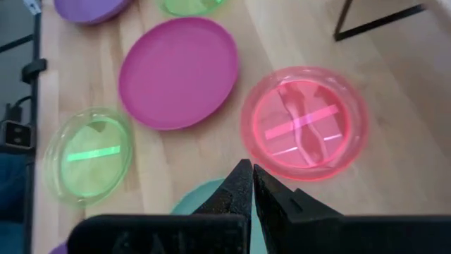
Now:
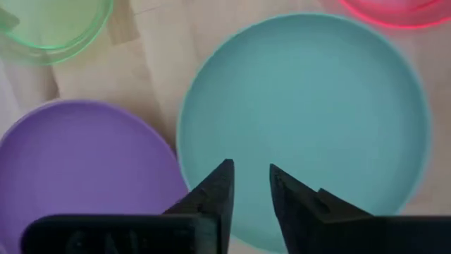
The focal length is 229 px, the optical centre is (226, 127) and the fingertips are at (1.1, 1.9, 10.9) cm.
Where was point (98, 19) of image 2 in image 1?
[117, 176]
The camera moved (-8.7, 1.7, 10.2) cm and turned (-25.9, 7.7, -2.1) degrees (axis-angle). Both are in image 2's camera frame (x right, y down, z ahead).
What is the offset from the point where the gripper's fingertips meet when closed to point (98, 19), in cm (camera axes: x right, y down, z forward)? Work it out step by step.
In image 1: (117, 176)
Lens distortion: small
Corrected for the turn = (117, 176) rotated by (25.9, -7.7, 2.1) degrees = (75, 65)
Disparity in y = 65 - 19 = 46 px
Pixels from centre = 65 - 127 = -62 px
Depth = (focal length × move down - pixels from centre × move ahead) / disparity = (229 × 1.7 - (-62) × 10.2) / 46 = (389.3 - (-632.4)) / 46 = 1021.7 / 46 = 22.2 cm
Right of the camera ≈ -12.6 cm
Down from the camera ≈ -10.6 cm
Offset = (right, down, depth) - fingertips = (-12.6, -10.6, 22.2) - (1.1, 1.9, 10.9) = (-13.7, -12.5, 11.3) cm
Would closing now pinch that exact spot? no
